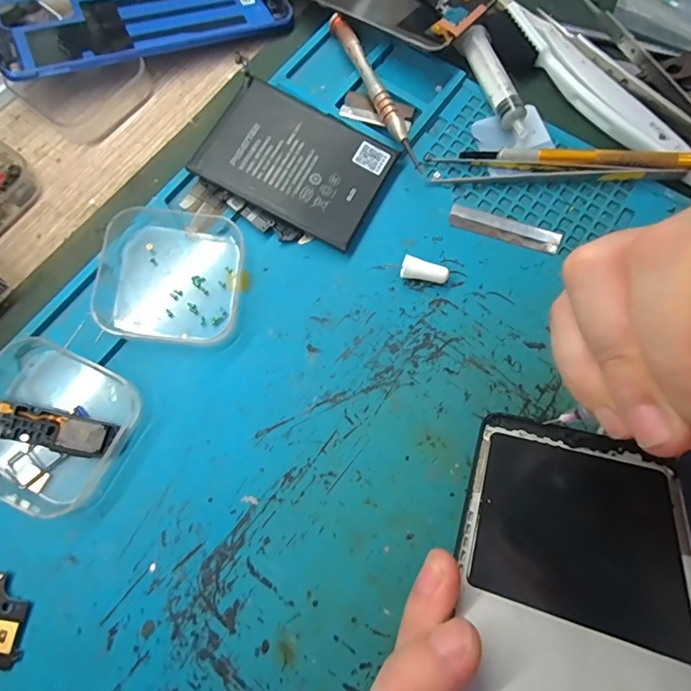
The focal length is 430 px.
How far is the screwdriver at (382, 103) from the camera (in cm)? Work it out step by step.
Edge pixels: (333, 16), (423, 173)
Physical span parallel to the image plane ≈ 10.0 cm
Span in pixels = √((423 - 333)² + (173 - 16)²) = 181 px
Depth = focal length × physical span / span in pixels = 430 × 10.0 / 181 = 23.8 cm
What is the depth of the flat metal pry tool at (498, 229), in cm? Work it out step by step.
Edge pixels: (449, 213), (559, 245)
Physical span parallel to the image plane ≈ 5.9 cm
Span in pixels = √((559 - 449)² + (245 - 213)²) = 115 px
Depth = focal length × physical span / span in pixels = 430 × 5.9 / 115 = 22.1 cm
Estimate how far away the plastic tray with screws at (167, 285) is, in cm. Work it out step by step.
Edge pixels: (95, 276), (242, 276)
Physical span parallel to the image plane ≈ 7.0 cm
Span in pixels = 242 - 95 = 147 px
Depth = focal length × physical span / span in pixels = 430 × 7.0 / 147 = 20.5 cm
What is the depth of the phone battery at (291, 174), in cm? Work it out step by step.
Edge pixels: (217, 121), (371, 204)
Physical span parallel to the image plane ≈ 9.0 cm
Span in pixels = √((371 - 217)² + (204 - 121)²) = 175 px
Depth = focal length × physical span / span in pixels = 430 × 9.0 / 175 = 22.1 cm
